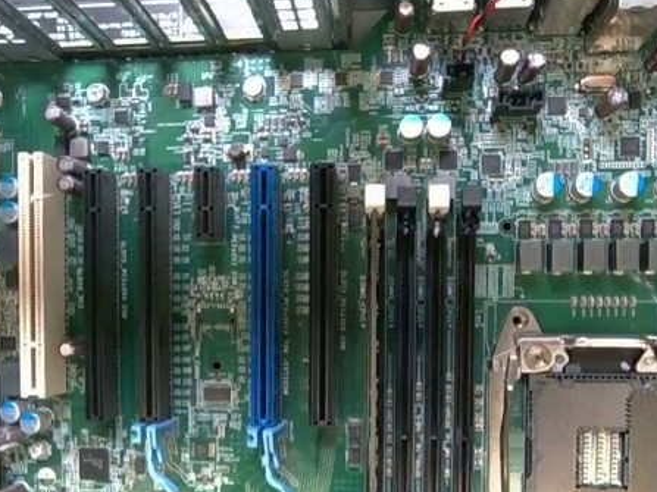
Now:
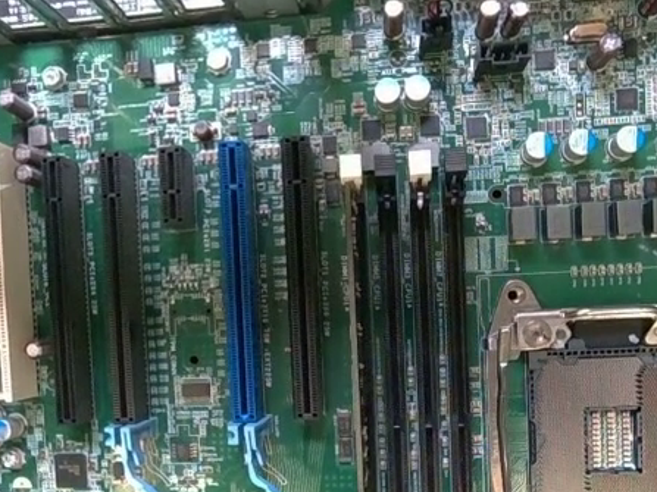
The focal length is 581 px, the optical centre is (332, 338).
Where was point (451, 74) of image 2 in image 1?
[470, 113]
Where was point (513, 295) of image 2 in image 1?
[517, 321]
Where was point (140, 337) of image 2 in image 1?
[167, 341]
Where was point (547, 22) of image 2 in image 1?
[560, 71]
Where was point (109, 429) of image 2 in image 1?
[136, 427]
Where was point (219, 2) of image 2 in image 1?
[258, 34]
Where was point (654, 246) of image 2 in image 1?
[648, 282]
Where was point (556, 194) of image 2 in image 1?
[561, 230]
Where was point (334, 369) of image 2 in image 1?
[348, 380]
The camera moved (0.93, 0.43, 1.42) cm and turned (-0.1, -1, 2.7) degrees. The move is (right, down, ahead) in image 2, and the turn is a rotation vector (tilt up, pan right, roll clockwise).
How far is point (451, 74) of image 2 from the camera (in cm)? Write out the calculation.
Same point in image 1: (470, 113)
Lens distortion: small
Without the rotation = (470, 113) rotated by (0.1, 1, -2.7) degrees = (470, 104)
Disparity in y = 104 − 74 = 30 px
Pixels from centre = 104 − 338 = -234 px
Depth = (focal length × move down − pixels from centre × move ahead) ÷ disparity = (581 × 0.43 − (-234) × 1.42) ÷ 30 = (249.83 − (-332.28)) ÷ 30 = 582.11 ÷ 30 = 19.4 cm
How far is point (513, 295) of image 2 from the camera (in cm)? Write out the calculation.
Same point in image 1: (517, 321)
Lens distortion: small
Without the rotation = (517, 321) rotated by (0.1, 1, -2.7) degrees = (527, 311)
Disparity in y = 311 − 295 = 16 px
Pixels from centre = 311 − 338 = -27 px
Depth = (focal length × move down − pixels from centre × move ahead) ÷ disparity = (581 × 0.43 − (-27) × 1.42) ÷ 16 = (249.83 − (-38.34)) ÷ 16 = 288.17 ÷ 16 = 18.0 cm
